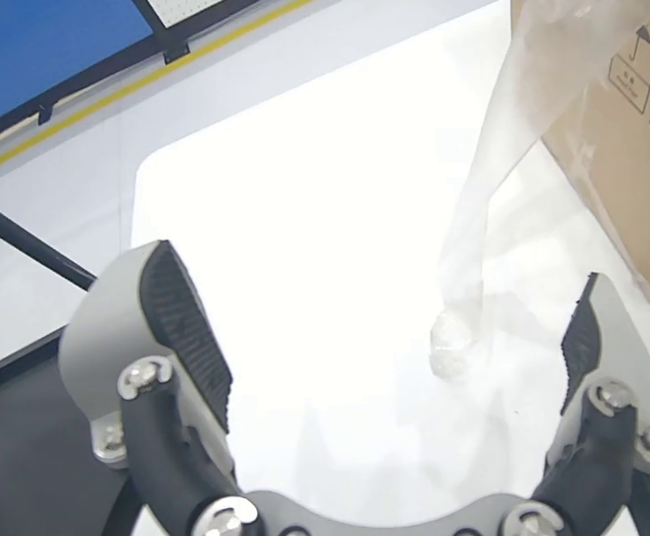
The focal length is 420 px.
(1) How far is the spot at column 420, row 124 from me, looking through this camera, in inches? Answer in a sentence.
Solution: The spot at column 420, row 124 sits 15 inches from the camera.
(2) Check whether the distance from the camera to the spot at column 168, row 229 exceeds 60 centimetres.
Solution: no
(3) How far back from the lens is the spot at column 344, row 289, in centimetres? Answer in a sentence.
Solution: From where the picture was taken, the spot at column 344, row 289 is about 31 centimetres away.
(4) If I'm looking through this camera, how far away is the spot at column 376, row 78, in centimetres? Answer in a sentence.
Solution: The distance from the camera to the spot at column 376, row 78 is 44 centimetres.
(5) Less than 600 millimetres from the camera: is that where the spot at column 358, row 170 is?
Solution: yes
